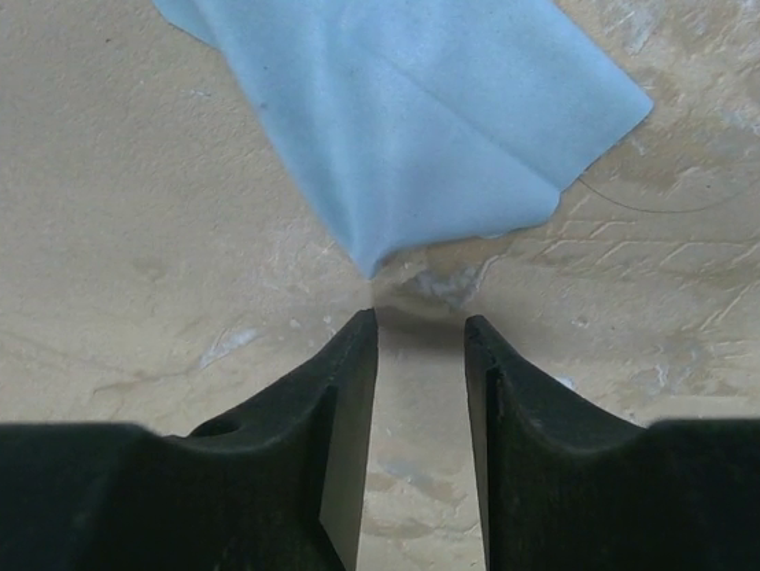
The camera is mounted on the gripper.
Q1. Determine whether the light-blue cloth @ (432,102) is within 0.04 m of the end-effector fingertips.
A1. no

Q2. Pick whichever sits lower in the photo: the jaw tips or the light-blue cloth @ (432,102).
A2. the jaw tips

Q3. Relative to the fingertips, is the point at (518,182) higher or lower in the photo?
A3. higher

